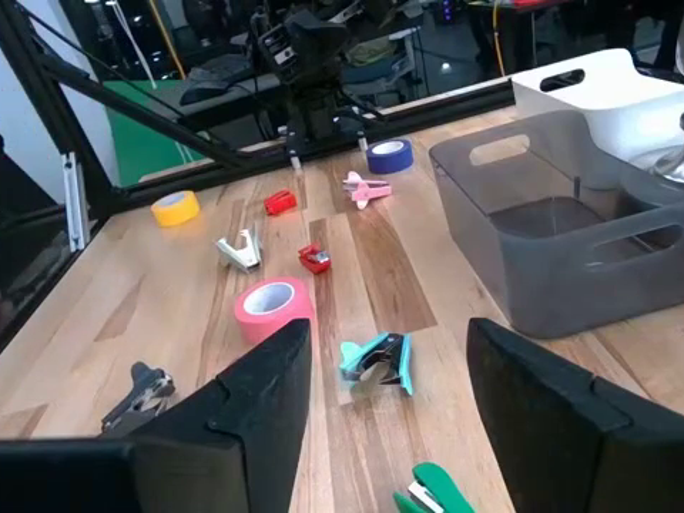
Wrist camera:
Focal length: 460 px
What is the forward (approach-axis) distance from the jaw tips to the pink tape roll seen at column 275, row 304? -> Approximately 25.0 centimeters
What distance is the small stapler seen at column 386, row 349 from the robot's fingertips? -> Approximately 20.2 centimeters
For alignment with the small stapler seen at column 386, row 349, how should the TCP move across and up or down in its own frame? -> Right: 1.1 centimeters and down: 11.0 centimeters
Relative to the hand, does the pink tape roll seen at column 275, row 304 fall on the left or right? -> Left
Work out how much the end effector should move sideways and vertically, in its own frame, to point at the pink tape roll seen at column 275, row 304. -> Left: 7.5 centimeters and down: 11.6 centimeters
